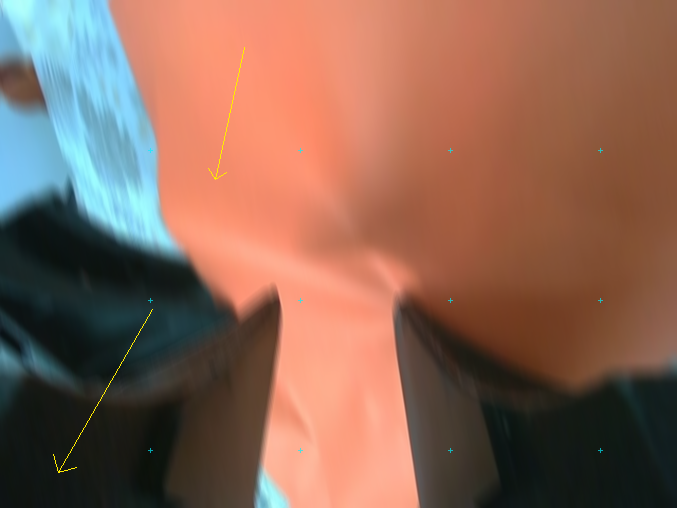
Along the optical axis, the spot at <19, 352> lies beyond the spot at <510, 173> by 8.8 cm.
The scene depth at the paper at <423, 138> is 11.9 cm.
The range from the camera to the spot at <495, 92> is 10.3 cm.
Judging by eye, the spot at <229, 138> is 16.9 cm from the camera.
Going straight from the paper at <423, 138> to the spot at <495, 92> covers 2.3 cm.
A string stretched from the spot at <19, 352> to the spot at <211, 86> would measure 15.6 cm.
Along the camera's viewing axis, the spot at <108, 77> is 31.6 cm out.
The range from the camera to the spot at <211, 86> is 16.3 cm.
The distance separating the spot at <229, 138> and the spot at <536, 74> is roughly 11.7 cm.
